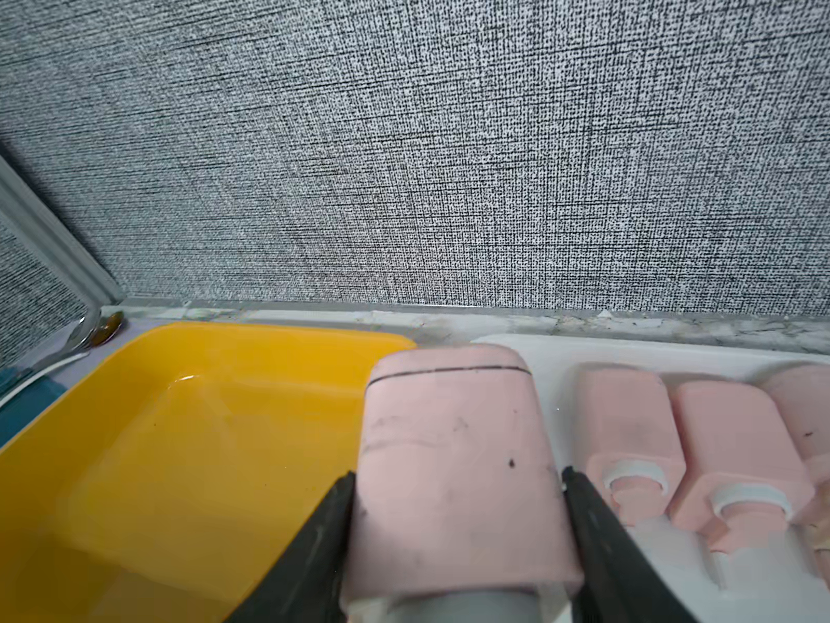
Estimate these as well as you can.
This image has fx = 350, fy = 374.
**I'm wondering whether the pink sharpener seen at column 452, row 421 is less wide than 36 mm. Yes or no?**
no

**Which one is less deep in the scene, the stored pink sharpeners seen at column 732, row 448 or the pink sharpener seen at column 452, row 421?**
the pink sharpener

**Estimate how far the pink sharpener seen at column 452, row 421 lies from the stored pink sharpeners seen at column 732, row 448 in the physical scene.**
about 20.3 cm

